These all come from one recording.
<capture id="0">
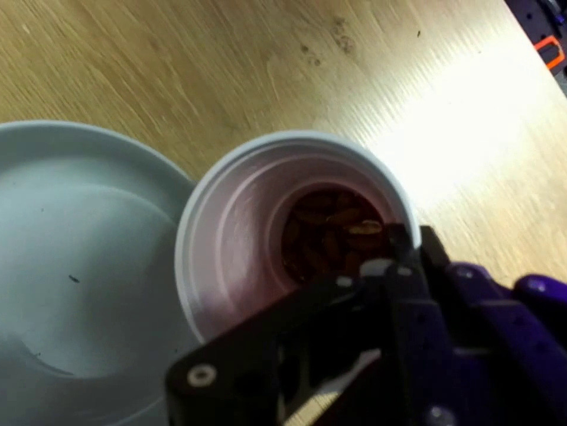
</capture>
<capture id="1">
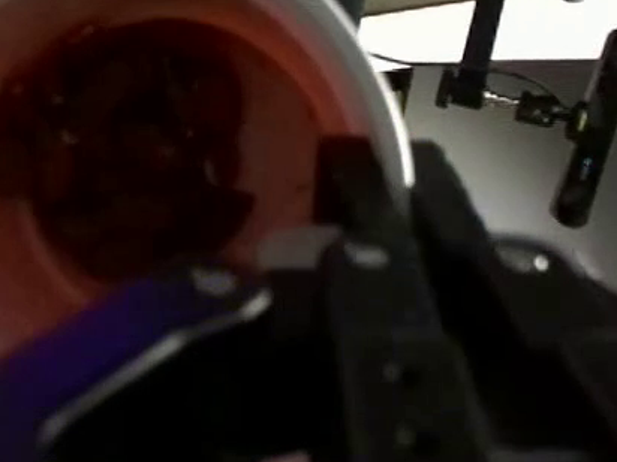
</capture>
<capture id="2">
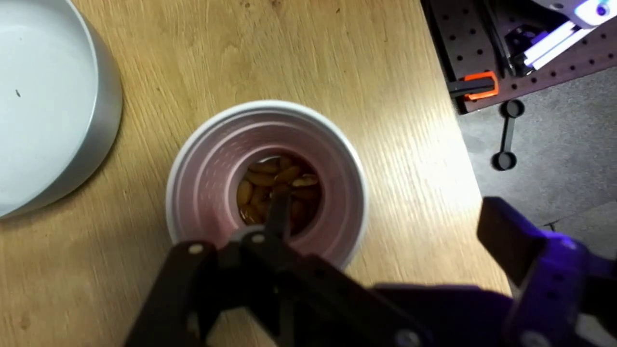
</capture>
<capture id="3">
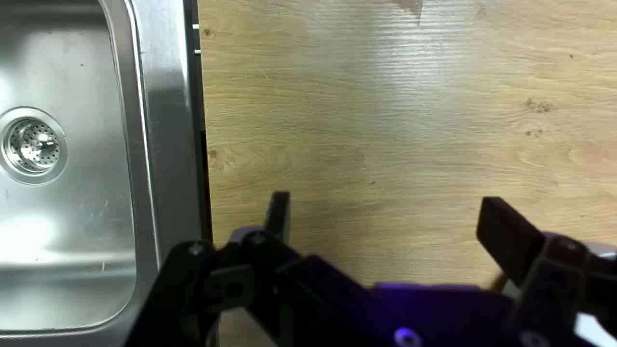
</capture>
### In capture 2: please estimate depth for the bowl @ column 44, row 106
0.276 m.

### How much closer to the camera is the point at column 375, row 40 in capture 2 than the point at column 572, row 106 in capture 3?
0.050 m.

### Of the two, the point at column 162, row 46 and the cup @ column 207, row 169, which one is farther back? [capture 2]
The point at column 162, row 46.

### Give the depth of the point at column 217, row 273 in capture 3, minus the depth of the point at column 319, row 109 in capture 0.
-0.172 m.

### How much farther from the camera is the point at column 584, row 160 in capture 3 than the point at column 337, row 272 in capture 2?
0.258 m.

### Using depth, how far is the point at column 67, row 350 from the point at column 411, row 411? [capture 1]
0.034 m.

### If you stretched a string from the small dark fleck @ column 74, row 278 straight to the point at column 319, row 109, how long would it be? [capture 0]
0.180 m.

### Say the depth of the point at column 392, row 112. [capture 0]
0.286 m.

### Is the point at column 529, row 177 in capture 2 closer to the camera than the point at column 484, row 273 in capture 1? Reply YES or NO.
NO.

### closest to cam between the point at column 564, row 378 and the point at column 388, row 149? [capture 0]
The point at column 564, row 378.

